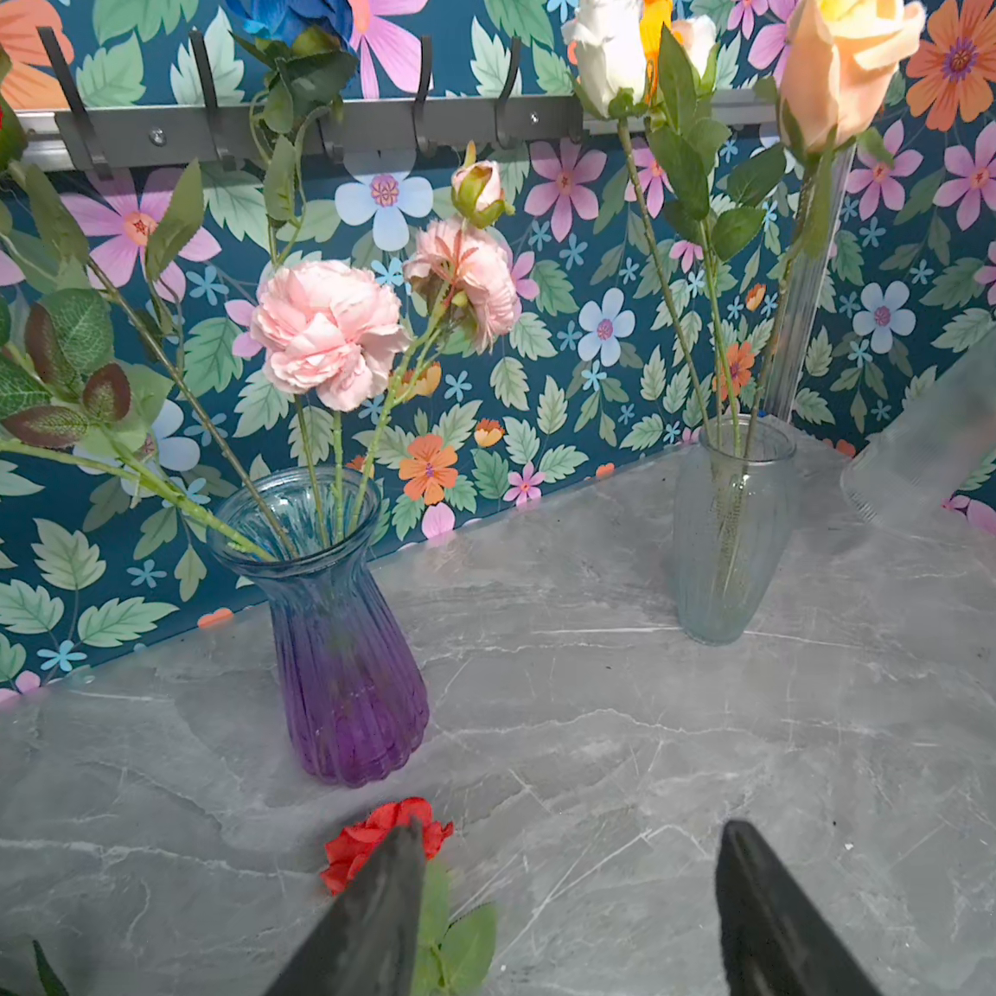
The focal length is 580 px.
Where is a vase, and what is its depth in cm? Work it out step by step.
Position in the image: (350, 679)
Edge pixels: (276, 474), (394, 770)
Size in the image = sqrt((394 - 276)^2 + (770 - 474)^2) = 319 px
True size ≈ 22.6 cm
Depth = focal length * true size / size in the image = 580 * 22.6 / 319 = 41.1 cm
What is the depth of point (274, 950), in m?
0.372
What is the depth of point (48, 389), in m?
0.263
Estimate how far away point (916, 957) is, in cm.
37.0
